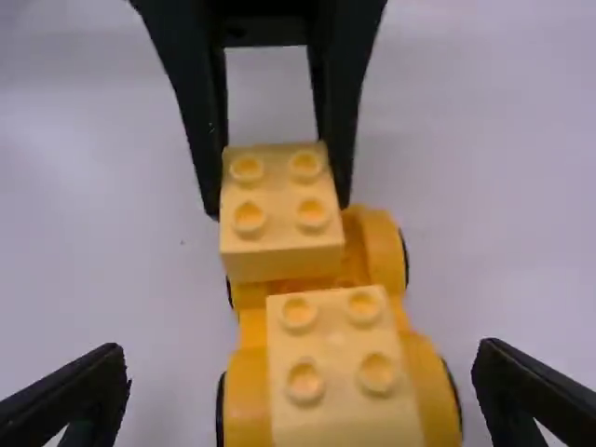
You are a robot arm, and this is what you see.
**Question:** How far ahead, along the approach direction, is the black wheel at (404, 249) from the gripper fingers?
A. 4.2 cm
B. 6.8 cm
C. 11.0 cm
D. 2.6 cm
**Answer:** A. 4.2 cm

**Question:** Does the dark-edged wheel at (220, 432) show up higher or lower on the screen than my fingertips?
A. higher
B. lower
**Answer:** B. lower

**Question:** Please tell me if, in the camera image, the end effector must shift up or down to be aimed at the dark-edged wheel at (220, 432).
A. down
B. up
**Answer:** A. down

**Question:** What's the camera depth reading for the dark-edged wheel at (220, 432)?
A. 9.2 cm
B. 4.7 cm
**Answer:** A. 9.2 cm

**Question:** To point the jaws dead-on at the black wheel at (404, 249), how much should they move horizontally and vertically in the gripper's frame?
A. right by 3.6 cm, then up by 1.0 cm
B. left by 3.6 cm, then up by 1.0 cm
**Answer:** A. right by 3.6 cm, then up by 1.0 cm

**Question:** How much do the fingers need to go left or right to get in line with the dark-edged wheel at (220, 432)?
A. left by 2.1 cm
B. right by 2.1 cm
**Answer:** A. left by 2.1 cm

